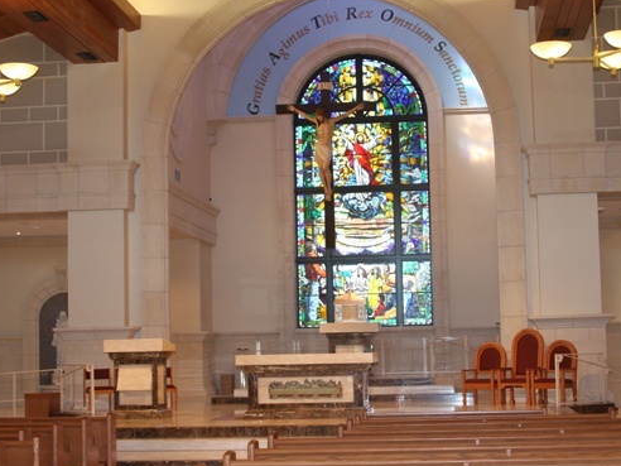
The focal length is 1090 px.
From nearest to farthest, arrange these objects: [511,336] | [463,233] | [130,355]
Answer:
[130,355] → [511,336] → [463,233]

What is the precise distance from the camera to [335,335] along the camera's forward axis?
43.7 ft

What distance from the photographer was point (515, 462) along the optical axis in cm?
453

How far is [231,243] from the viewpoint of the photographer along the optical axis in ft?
59.5

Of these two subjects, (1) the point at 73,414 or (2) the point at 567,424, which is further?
(1) the point at 73,414

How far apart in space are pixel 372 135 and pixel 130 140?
19.2ft

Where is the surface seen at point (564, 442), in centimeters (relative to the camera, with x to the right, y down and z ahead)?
(129, 106, 551)

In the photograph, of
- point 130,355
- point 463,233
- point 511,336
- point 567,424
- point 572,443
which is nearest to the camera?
point 572,443

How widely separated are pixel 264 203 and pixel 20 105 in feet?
17.0

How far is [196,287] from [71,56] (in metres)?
4.88

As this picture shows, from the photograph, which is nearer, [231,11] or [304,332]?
[231,11]

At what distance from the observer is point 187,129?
54.6ft

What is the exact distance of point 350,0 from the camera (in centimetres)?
1825

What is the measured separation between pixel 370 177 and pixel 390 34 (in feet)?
7.88

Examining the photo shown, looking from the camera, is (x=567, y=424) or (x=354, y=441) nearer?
(x=354, y=441)

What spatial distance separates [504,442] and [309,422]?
429cm

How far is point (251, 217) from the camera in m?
18.1

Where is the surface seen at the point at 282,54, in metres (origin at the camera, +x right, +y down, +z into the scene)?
(-0.48, -3.00, 18.39)

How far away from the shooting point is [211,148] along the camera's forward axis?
720 inches

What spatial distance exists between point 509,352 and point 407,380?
210 cm

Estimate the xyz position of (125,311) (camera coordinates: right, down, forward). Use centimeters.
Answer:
(-225, 95, 1329)

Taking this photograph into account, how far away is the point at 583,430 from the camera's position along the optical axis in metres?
6.31

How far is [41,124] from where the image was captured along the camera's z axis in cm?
1397
